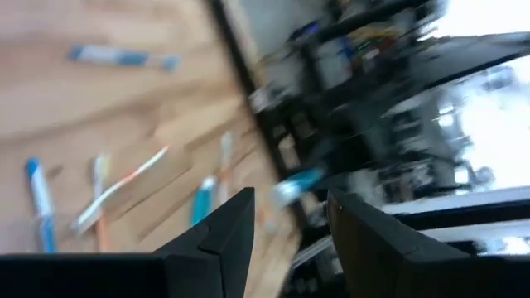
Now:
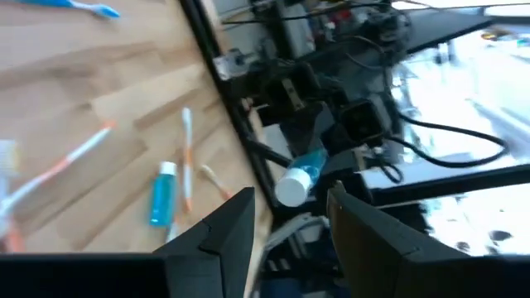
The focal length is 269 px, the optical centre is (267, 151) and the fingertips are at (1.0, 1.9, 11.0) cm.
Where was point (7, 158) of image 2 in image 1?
[102, 167]
